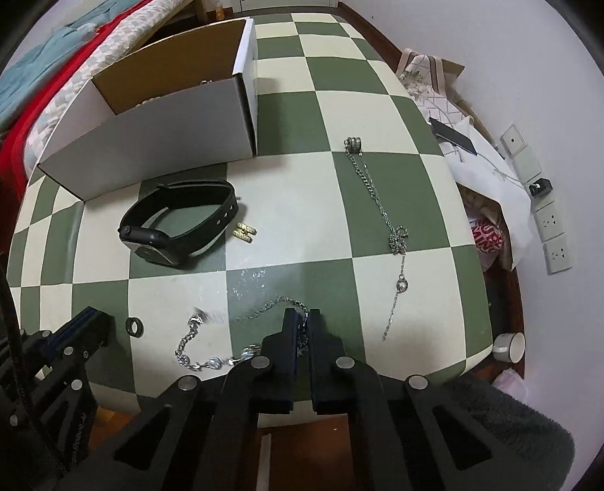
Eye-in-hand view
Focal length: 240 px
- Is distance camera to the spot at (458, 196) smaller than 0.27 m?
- yes
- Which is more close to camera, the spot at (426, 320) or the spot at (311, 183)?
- the spot at (426, 320)
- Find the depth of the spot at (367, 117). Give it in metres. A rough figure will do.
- 0.18 m
